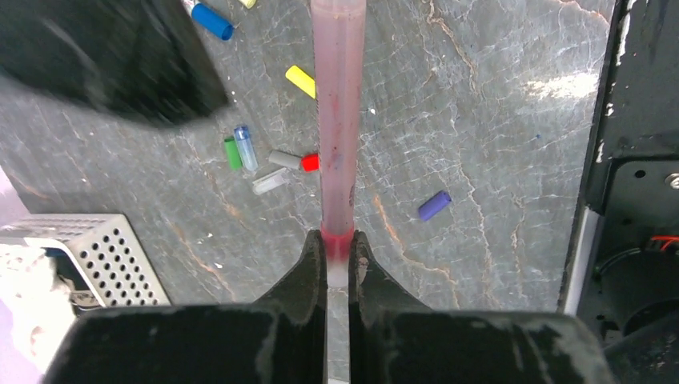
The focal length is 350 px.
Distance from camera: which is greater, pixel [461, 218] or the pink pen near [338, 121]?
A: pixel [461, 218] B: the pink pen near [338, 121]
A: pixel [461, 218]
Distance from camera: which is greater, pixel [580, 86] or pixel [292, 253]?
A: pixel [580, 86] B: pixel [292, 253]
B: pixel [292, 253]
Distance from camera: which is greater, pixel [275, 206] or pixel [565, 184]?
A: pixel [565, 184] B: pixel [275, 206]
B: pixel [275, 206]
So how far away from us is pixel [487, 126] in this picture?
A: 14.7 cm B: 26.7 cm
B: 26.7 cm
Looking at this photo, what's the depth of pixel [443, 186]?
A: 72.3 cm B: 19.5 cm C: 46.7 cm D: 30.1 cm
D: 30.1 cm
